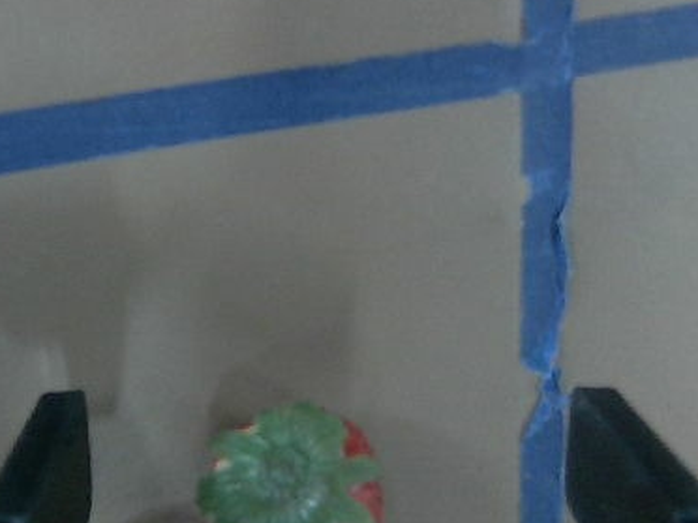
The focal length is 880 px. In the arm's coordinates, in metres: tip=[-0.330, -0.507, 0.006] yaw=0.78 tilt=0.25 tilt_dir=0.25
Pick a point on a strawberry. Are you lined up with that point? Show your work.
Strawberry: at (289, 497)
Where the gripper would land: (327, 422)
Error right in the picture ≈ -0.011 m
Error up in the picture ≈ -0.001 m
Picture right, in the arm's axes = (cos(yaw), sin(yaw)) = (cos(0.78), sin(0.78)) = (0.711, 0.703)
Picture up, in the arm's axes = (-sin(yaw), cos(yaw)) = (-0.703, 0.711)
Move = error right * picture right + error up * picture up = -0.011 * (0.711, 0.703) + (-0.001) * (-0.703, 0.711) = (-0.007, -0.008) m
Target = tip + move = (-0.330, -0.507) + (-0.007, -0.008) = (-0.337, -0.515) m
Distance to move = sqrt((-0.007)^2 + (-0.008)^2) = 0.011 m
Lined up (within 0.02 m)? 0.011 < 0.02, so yes
